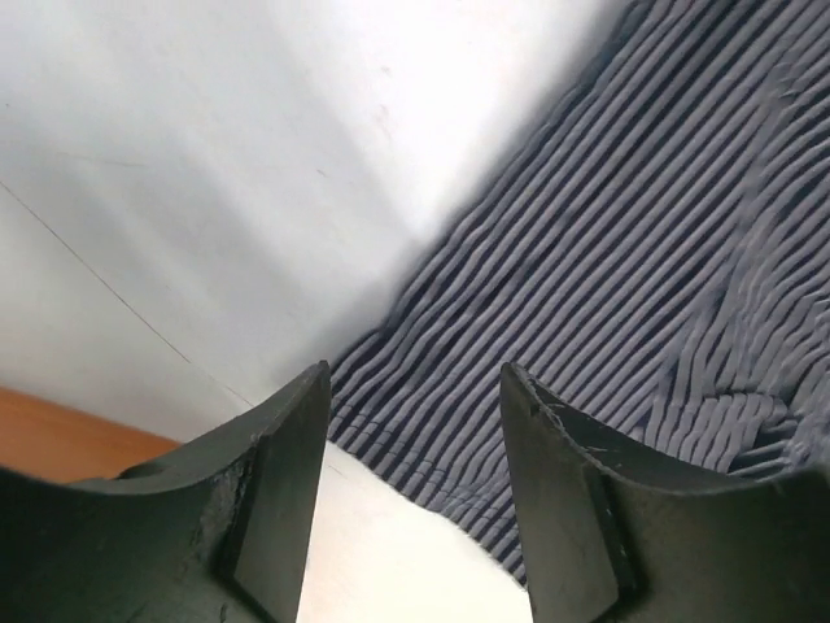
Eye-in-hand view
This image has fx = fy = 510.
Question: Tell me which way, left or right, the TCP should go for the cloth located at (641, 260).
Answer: To bring the tool in line with the cloth located at (641, 260), nudge it right.

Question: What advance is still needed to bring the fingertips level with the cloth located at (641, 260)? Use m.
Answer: The approach depth from the fingertips to the cloth located at (641, 260) is about 0.065 m.

